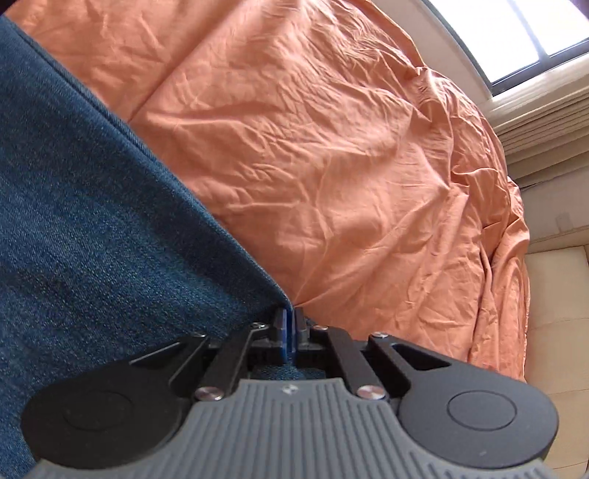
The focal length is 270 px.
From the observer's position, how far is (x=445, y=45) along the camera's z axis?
86.0cm

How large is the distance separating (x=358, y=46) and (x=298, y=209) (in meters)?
0.304

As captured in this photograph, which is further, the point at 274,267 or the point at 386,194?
the point at 386,194

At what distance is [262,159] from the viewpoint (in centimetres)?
16.0

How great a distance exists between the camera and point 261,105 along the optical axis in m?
0.170

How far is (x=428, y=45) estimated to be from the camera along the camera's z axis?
2.929ft

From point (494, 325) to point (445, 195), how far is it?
0.191m

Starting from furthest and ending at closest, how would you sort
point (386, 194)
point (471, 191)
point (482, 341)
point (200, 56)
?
point (471, 191) → point (482, 341) → point (386, 194) → point (200, 56)

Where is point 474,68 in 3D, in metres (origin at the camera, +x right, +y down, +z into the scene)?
(0.852, -0.859, 0.881)

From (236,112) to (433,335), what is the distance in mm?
251

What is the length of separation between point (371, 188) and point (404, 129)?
0.133m

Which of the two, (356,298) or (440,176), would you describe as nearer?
(356,298)

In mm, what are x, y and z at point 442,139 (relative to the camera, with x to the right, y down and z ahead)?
(208, -155, 328)

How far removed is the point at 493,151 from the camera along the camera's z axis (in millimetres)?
451

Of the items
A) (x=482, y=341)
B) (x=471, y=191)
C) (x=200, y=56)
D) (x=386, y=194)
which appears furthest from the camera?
(x=471, y=191)

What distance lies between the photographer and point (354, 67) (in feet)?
0.901

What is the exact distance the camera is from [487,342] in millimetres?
270

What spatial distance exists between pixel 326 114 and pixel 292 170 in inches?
3.12

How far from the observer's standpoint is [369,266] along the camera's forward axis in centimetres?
18.3

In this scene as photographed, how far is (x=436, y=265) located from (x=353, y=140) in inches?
5.62

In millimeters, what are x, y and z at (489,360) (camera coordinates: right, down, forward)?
(240, 137, 256)

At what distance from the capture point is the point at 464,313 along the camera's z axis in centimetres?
26.6

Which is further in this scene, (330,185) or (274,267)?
(330,185)
